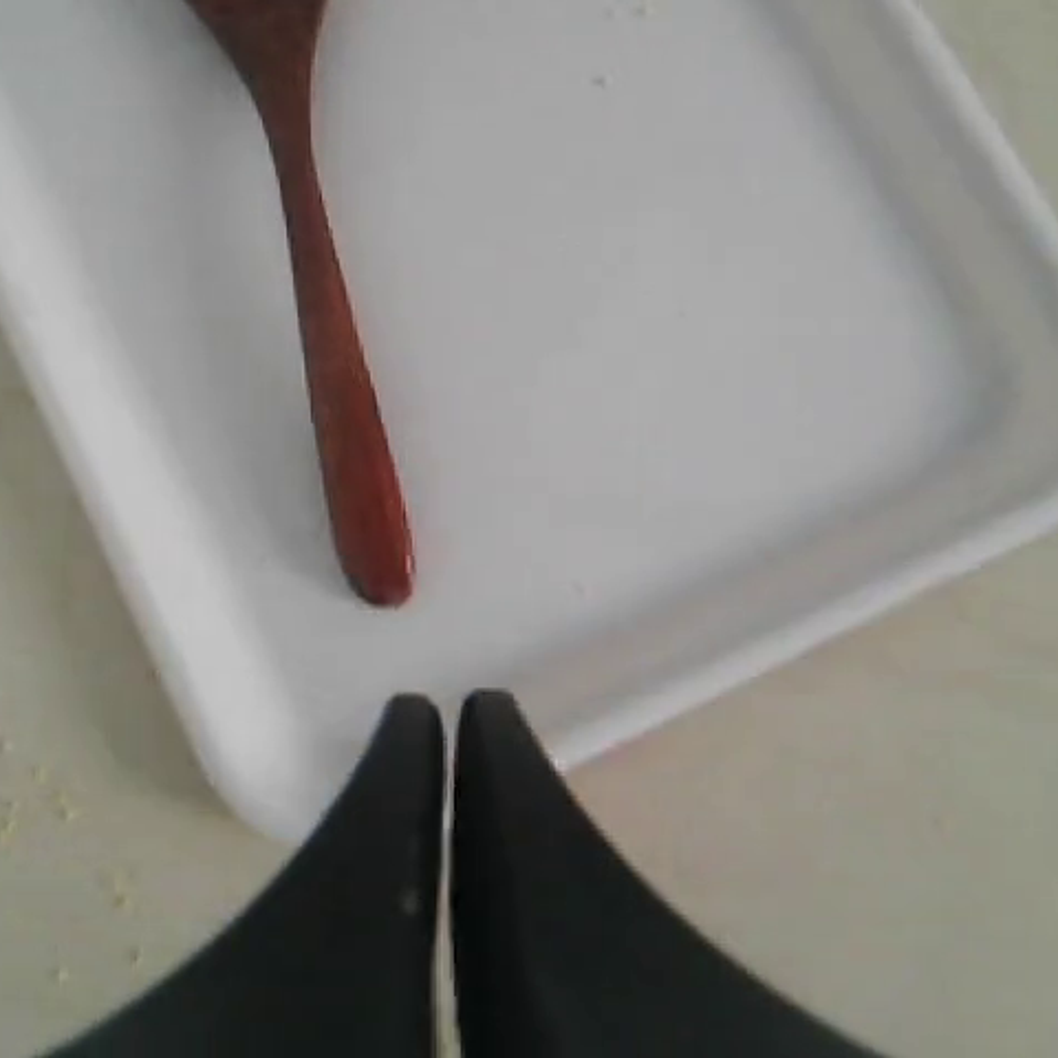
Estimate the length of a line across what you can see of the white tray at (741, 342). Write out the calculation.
Real size: about 19.3 cm
Opposite edges: (64, 451), (947, 51)
Size in the image = sqrt((947 - 64)^2 + (451 - 51)^2) = 969 px
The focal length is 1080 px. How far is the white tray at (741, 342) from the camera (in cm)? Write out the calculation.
Distance = focal length * real size / size in the image = 1080 * 19.3 / 969 = 21.5 cm
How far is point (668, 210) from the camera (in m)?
0.227
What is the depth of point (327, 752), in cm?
21.3
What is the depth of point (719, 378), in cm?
22.1
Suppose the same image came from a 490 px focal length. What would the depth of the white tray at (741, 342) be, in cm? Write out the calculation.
Distance = focal length * real size / size in the image = 490 * 19.3 / 969 = 9.8 cm
